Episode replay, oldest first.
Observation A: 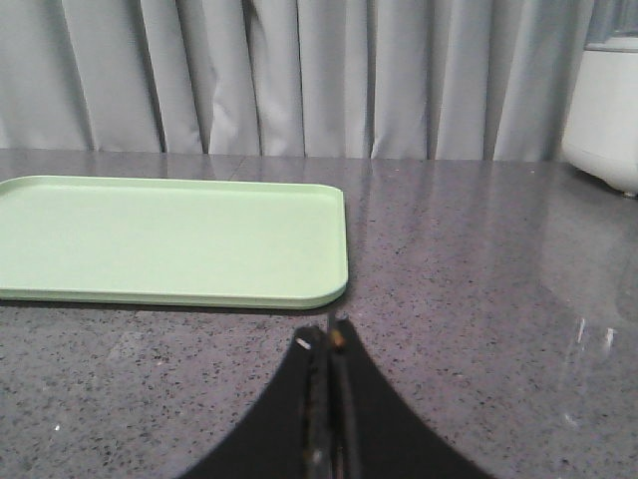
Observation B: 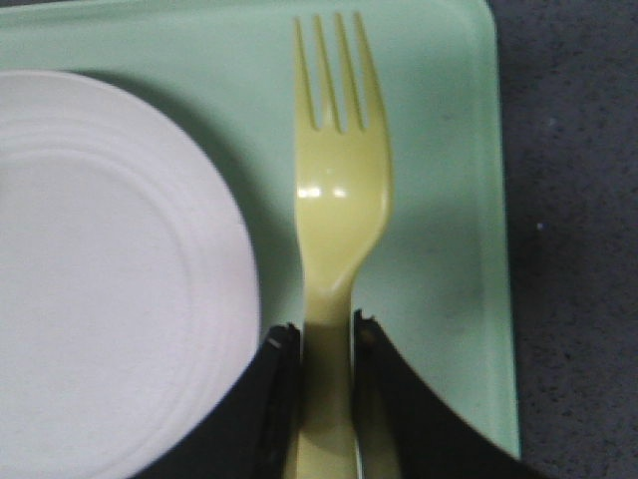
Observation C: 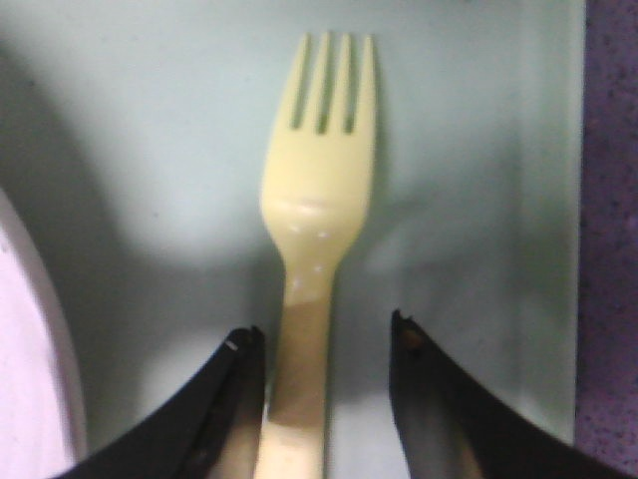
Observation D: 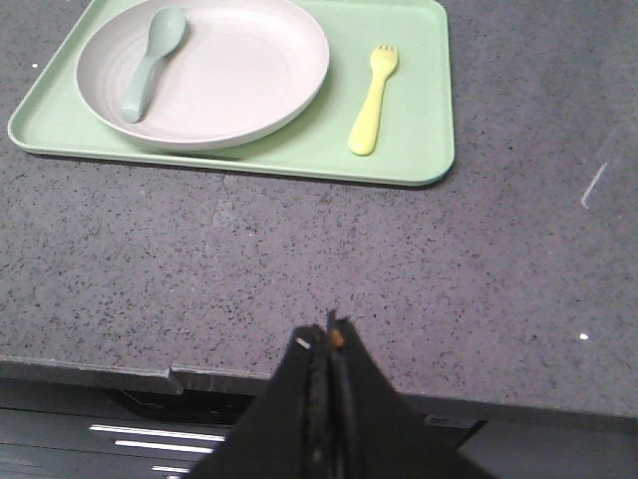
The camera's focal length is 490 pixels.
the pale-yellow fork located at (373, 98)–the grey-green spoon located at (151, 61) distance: 0.212 meters
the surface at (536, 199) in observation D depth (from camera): 0.383 meters
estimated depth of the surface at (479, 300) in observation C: 0.128 meters
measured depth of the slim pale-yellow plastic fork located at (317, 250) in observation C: 0.120 meters
